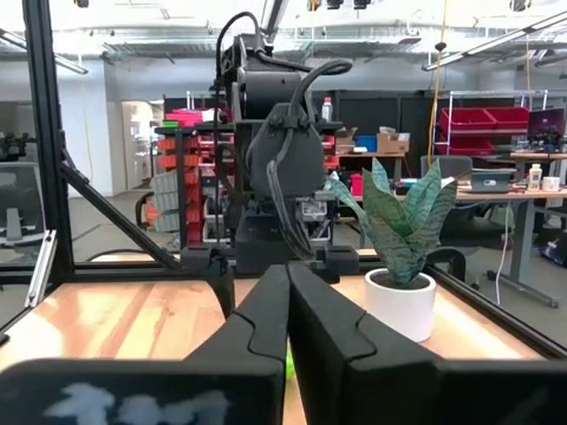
Looking through the camera, the surface at x=450, y=125 is about 376 centimeters away.
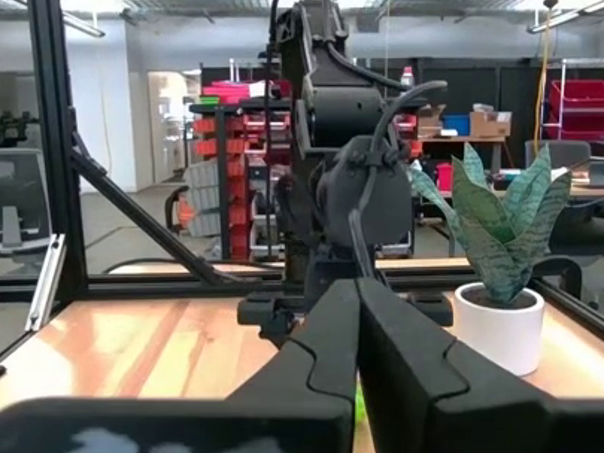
Looking through the camera, the surface at x=212, y=72 is about 466 centimeters away.
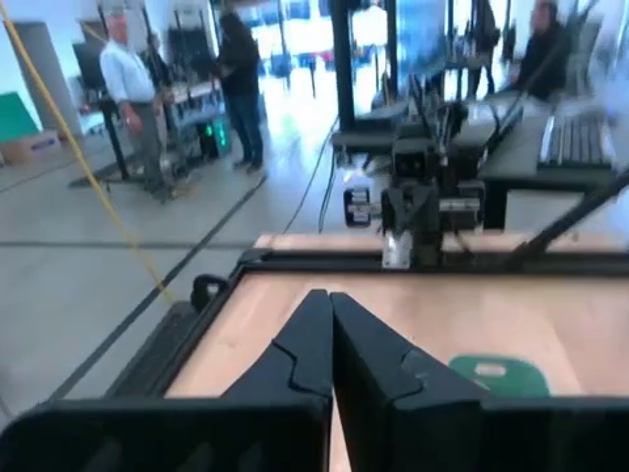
Looking through the camera, the surface at x=75, y=348 is about 200 centimeters away.
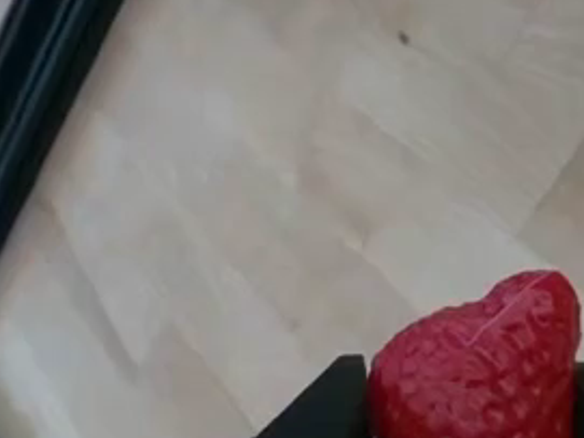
Looking through the camera, the surface at x=285, y=59 is about 33 centimeters away.
